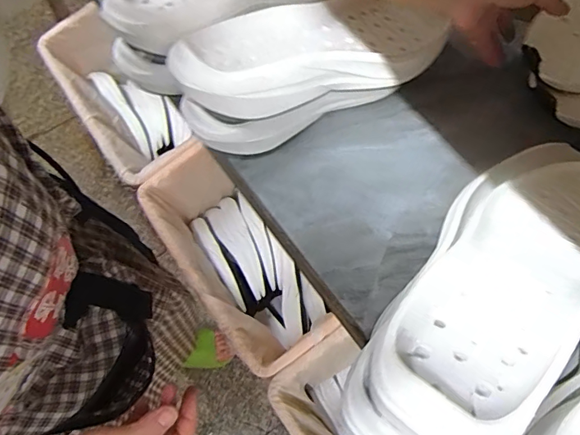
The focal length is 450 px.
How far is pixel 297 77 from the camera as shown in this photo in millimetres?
379

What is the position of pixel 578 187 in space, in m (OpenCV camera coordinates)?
(0.237, -0.025, 0.372)

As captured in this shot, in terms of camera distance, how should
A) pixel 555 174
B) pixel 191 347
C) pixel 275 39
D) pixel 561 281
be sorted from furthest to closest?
pixel 191 347 → pixel 275 39 → pixel 555 174 → pixel 561 281

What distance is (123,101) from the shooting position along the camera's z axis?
4.012ft

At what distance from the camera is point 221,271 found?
1.027 m

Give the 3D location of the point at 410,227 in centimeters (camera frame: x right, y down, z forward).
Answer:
(11.4, 1.0, 42.8)

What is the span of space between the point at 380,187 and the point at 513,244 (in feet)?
0.497

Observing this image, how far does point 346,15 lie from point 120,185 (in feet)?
2.495

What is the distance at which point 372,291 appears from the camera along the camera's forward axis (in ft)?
1.307

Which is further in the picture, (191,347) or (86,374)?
(191,347)

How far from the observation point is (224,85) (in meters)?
0.359

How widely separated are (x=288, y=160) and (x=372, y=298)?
0.526ft

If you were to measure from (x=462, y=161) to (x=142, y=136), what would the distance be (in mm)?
914

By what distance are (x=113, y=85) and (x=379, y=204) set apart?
1.035m

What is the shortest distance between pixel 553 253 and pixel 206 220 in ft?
2.992

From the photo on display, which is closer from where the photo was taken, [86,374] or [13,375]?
[13,375]

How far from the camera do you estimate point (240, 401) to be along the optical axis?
4.099 ft

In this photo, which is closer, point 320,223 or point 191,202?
point 320,223

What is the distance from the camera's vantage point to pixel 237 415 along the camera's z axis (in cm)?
123.7

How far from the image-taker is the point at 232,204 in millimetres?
1157

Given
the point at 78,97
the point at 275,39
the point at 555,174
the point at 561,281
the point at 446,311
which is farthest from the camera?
the point at 78,97

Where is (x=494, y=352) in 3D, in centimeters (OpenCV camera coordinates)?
(11.6, 7.6, 25.2)

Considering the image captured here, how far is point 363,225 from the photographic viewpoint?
42.7cm
